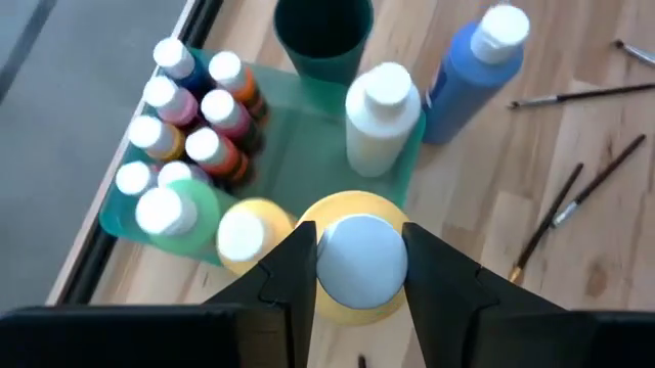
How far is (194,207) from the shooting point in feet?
0.682

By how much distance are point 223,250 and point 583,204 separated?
353mm

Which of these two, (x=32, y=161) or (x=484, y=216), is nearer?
(x=484, y=216)

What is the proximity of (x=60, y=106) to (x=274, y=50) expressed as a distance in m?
1.416

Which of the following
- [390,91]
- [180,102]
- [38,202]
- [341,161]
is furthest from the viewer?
[38,202]

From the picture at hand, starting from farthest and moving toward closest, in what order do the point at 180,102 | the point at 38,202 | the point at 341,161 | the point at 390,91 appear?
the point at 38,202, the point at 341,161, the point at 180,102, the point at 390,91

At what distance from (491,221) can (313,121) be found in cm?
21.5

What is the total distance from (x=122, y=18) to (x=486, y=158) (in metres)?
1.647

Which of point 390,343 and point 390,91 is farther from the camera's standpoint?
point 390,343

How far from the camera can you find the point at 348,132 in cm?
26.1

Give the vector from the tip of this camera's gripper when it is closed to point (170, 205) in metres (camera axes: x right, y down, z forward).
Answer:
(-0.101, -0.008, 0.077)

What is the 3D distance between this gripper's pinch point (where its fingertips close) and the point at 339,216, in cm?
1.6

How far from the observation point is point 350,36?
0.328 metres

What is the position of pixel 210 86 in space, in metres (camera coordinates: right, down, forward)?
(-0.116, -0.098, 0.320)

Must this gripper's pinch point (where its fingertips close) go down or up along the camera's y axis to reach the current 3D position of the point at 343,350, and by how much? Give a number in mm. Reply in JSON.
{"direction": "down", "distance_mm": 141}

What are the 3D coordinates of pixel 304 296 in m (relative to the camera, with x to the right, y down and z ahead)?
(-0.006, 0.026, 0.079)

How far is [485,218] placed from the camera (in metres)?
0.339

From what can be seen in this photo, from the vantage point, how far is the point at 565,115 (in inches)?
13.88

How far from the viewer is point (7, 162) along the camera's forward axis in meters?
1.297

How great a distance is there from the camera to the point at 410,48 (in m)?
0.378

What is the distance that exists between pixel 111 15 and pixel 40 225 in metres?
0.913

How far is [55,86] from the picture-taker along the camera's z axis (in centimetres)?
135.7

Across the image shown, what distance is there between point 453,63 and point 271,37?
242 millimetres

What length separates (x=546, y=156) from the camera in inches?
13.61

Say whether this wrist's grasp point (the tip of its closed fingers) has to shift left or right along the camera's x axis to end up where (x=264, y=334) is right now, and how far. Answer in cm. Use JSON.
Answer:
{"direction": "left", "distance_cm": 2.0}

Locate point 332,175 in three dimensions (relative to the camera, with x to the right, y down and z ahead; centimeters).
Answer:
(0.2, -1.2, 35.5)

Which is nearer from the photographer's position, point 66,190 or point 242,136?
point 242,136
